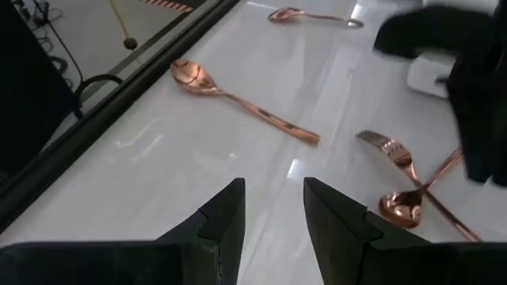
In the end effector's own frame, reaching the spoon at (237, 96) takes a move of 0.034 metres left, 0.001 metres up and 0.231 metres forward.
The fingertips would come level with the crossed fork at (390, 149) after a forward move of 0.145 metres.
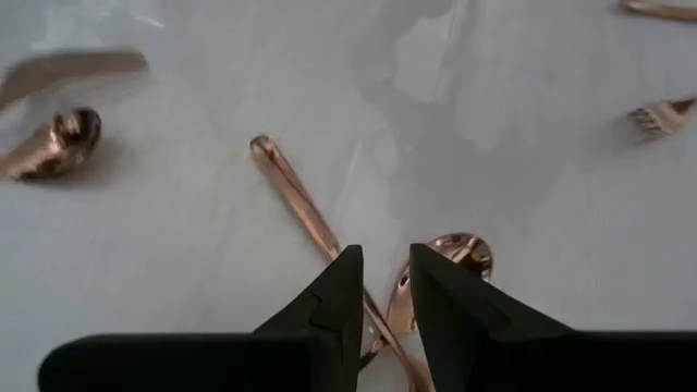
The fingertips would come level with the handle at (294, 191) after a forward move of 0.073 metres.
